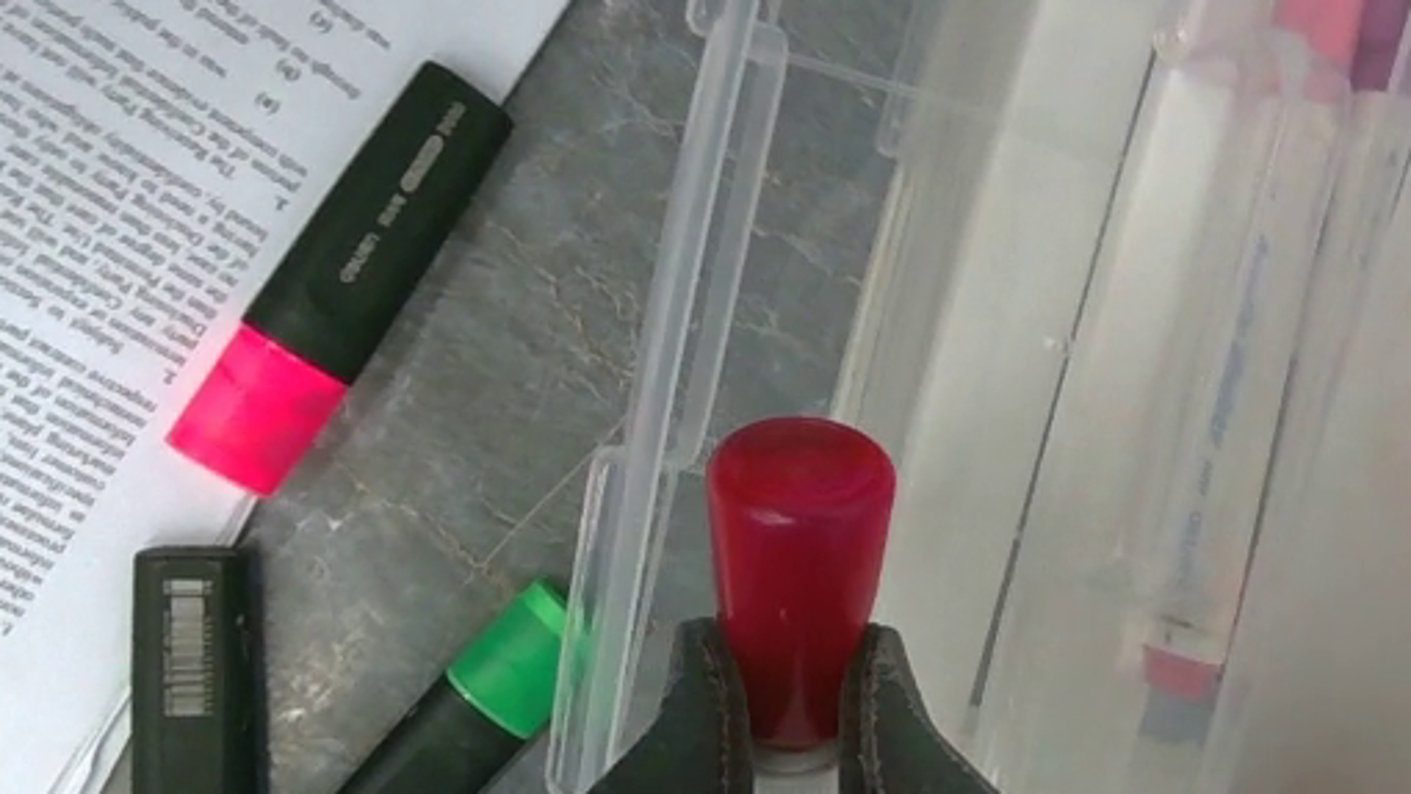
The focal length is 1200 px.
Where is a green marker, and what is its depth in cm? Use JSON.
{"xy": [455, 742], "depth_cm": 29.6}
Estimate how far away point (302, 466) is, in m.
0.291
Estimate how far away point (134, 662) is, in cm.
27.6
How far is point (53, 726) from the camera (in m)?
0.281
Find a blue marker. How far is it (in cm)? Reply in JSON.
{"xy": [200, 756], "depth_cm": 28.1}
